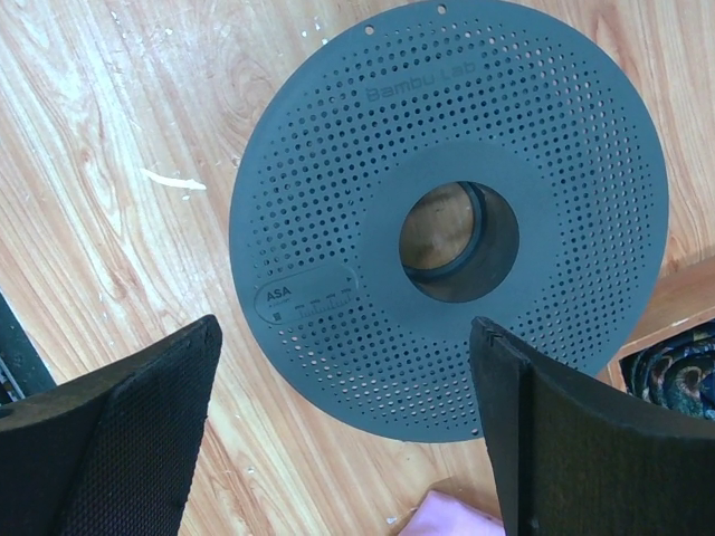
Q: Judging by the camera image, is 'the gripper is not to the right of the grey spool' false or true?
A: true
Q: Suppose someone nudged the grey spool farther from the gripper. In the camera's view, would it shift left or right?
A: right
